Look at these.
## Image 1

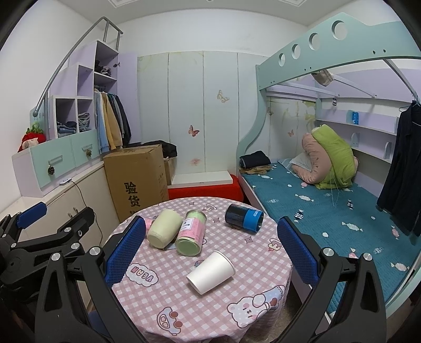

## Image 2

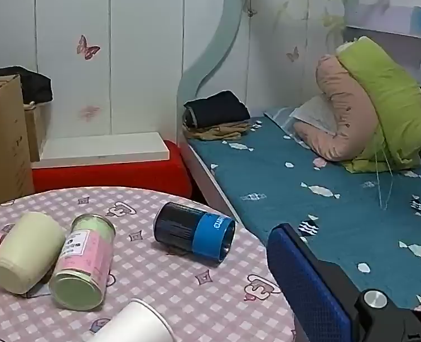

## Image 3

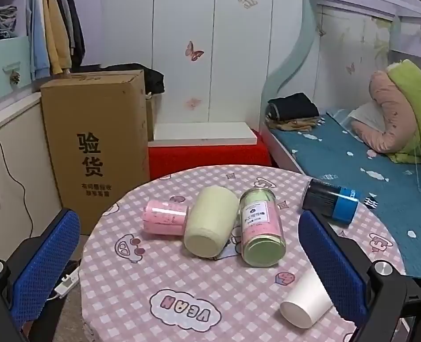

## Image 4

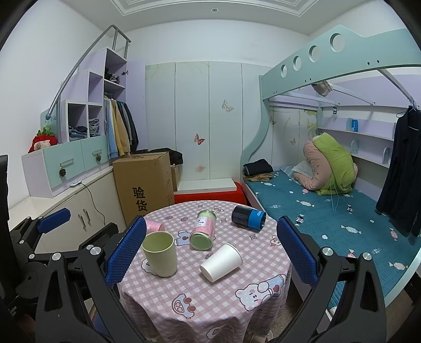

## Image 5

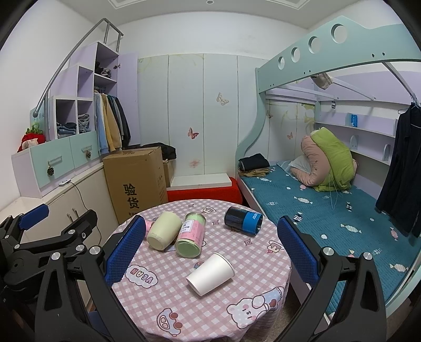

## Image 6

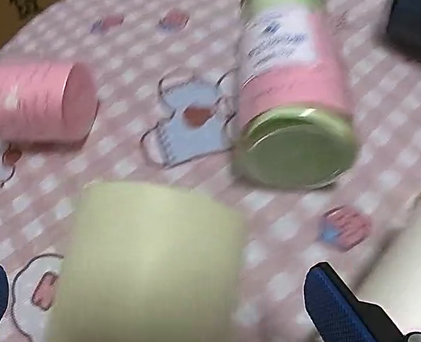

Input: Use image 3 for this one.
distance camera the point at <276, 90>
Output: 1835 mm.
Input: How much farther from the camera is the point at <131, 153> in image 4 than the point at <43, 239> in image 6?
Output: 1459 mm.
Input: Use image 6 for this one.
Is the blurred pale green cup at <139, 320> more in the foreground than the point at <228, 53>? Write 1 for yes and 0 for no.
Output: 1
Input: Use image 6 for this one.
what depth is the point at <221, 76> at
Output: 273 mm.
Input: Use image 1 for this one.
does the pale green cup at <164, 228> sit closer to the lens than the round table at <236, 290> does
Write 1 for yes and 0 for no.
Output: 0
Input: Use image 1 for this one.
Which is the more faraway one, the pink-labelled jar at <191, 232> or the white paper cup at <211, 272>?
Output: The pink-labelled jar.
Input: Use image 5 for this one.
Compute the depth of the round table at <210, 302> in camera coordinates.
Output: 258 mm.
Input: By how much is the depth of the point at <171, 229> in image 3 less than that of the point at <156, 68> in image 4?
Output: 1165 mm.
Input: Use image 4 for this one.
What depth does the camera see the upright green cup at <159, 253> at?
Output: 305 mm.
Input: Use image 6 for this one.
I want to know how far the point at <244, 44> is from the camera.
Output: 214 mm.
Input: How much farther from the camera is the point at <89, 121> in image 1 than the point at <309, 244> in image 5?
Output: 1028 mm.
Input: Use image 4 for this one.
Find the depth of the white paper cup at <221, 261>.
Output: 333 mm.
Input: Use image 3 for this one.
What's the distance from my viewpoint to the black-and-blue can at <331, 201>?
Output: 483 mm.
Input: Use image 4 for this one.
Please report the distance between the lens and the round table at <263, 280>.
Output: 317 mm.
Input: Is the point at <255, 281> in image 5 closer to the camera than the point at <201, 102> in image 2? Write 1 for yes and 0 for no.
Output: 1
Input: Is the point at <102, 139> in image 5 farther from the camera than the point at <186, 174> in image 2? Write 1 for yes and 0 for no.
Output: 0
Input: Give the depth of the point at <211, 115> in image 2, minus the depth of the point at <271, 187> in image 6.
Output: 1515 mm.
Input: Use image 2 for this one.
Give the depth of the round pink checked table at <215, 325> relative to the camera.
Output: 399 mm.
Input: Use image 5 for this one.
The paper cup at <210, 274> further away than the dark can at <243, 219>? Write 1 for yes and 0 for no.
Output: 0
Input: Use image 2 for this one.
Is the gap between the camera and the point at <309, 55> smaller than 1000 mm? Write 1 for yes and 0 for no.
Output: 0
